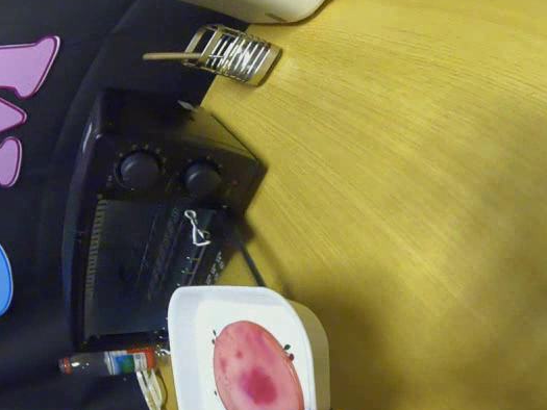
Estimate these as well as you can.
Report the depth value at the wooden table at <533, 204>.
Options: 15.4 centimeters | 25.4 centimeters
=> 15.4 centimeters
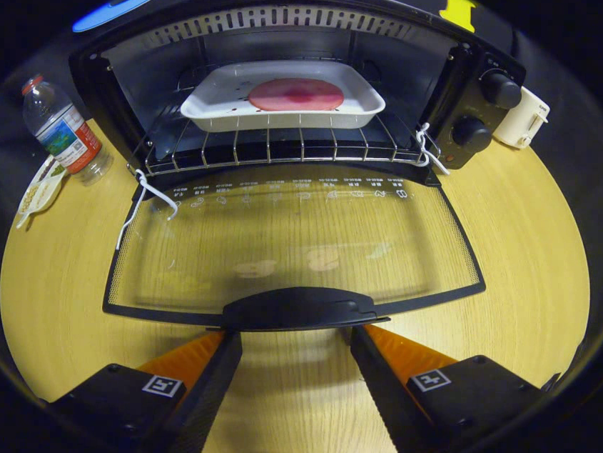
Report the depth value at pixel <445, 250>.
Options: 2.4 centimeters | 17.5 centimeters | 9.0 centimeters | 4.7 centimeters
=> 17.5 centimeters
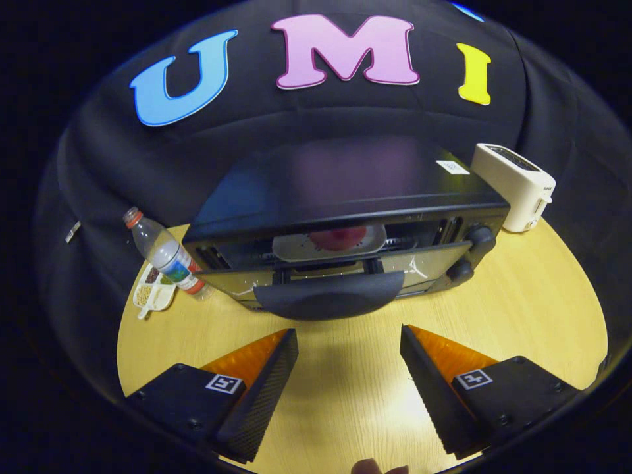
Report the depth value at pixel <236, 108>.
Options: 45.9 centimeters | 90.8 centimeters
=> 45.9 centimeters
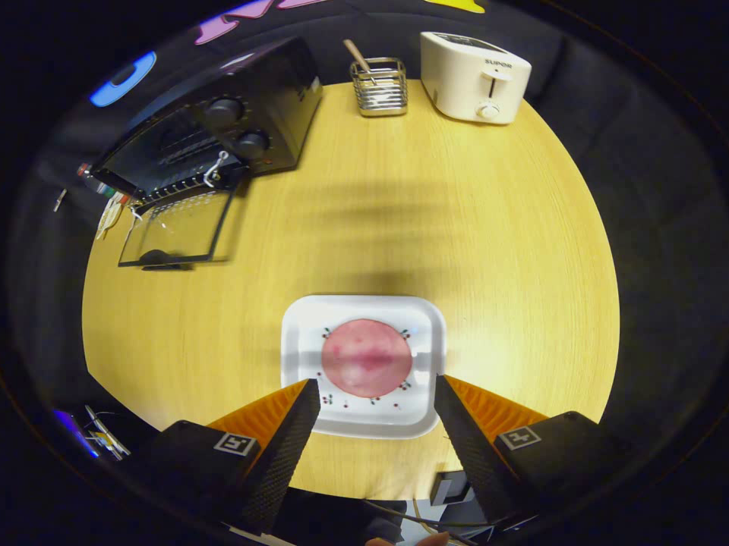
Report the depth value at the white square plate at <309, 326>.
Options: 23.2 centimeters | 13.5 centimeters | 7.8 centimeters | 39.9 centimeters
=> 23.2 centimeters
